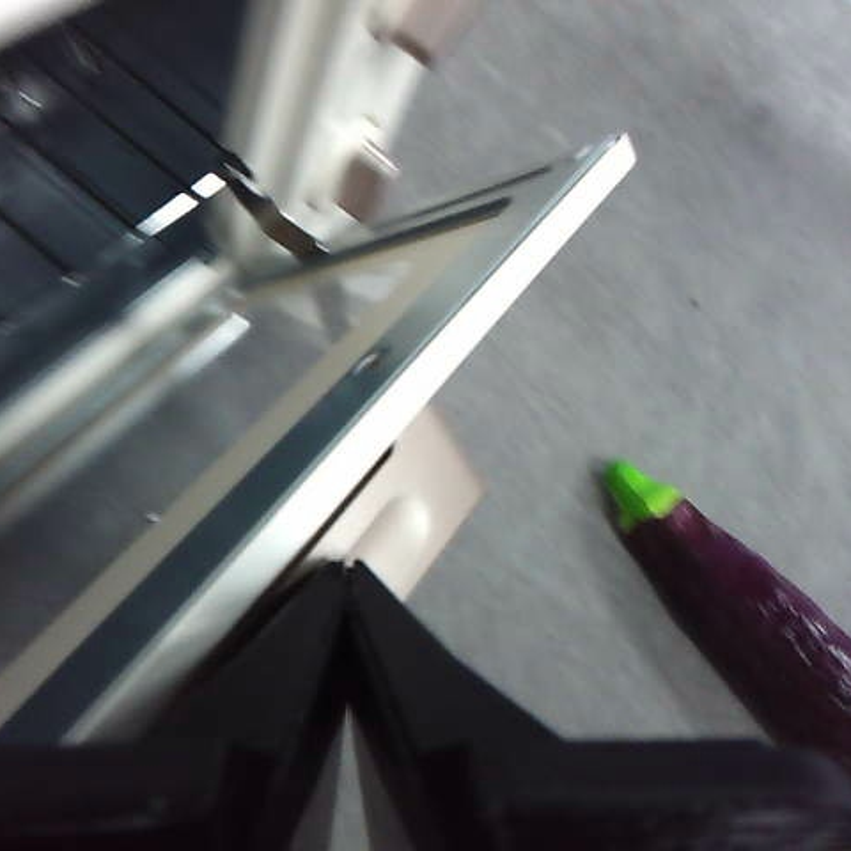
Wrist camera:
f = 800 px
(1) How far from the tips of my gripper is the eggplant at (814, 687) (cm)? Leave out the unit.
Solution: 25.5
